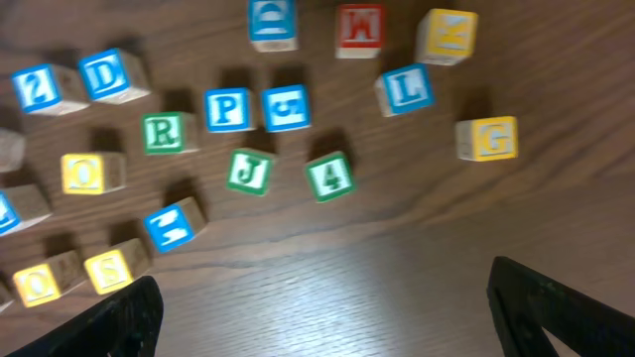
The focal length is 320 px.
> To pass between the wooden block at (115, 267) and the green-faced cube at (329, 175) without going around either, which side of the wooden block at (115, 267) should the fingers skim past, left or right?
Right
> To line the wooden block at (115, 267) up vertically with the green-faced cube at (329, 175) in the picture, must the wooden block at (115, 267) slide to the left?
No
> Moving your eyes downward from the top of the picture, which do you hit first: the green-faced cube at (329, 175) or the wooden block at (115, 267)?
The green-faced cube
